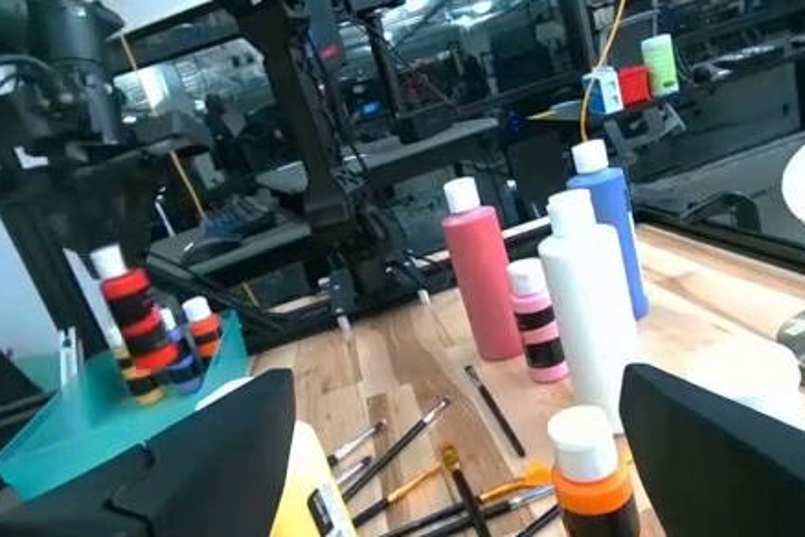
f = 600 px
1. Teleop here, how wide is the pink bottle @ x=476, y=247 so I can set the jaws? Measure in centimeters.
roughly 4.5 cm
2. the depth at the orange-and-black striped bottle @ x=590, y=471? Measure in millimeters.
The orange-and-black striped bottle @ x=590, y=471 sits about 247 mm away.
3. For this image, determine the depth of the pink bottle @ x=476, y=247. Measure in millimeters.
517 mm from the camera.
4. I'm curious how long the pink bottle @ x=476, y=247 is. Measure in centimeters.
It's 16.9 cm long.
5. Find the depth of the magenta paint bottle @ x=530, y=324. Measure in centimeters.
47.3 cm.
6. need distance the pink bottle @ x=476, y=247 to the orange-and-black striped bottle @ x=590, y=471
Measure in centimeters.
Just about 29.2 cm.
